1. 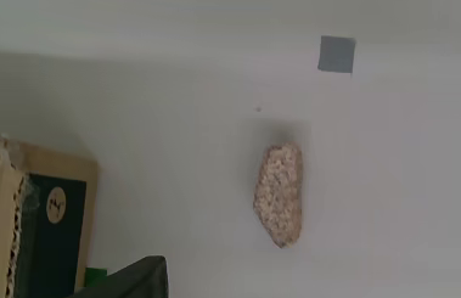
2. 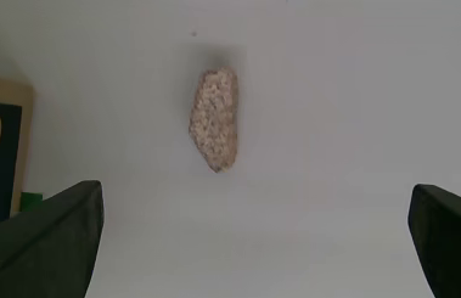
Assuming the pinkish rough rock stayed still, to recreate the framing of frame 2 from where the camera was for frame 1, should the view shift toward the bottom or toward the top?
Toward the bottom.

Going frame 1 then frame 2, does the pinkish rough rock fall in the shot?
No.

